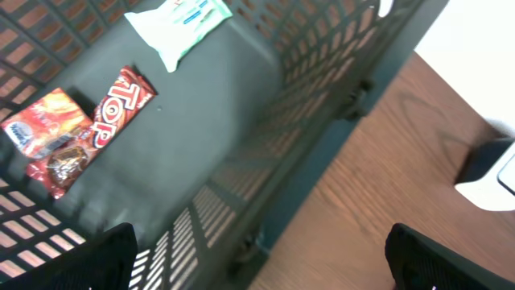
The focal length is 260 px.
If paper is unrolled rightward across the image from beyond both, which of the mint wipes pack @ column 187, row 18 or the orange snack pack @ column 52, row 120 vanishes under it first?
the orange snack pack
Holding the mint wipes pack @ column 187, row 18 still, which way must the gripper be shifted, left or right as the camera sees it, to end up at the mint wipes pack @ column 187, row 18?
left
If the camera pans steadily, which direction, right or left, keeps the orange snack pack @ column 52, row 120 in view the longest?
left
If you read the image row by row starting at the bottom edge, which of the orange snack pack @ column 52, row 120 or the mint wipes pack @ column 187, row 18 comes up first?
the orange snack pack
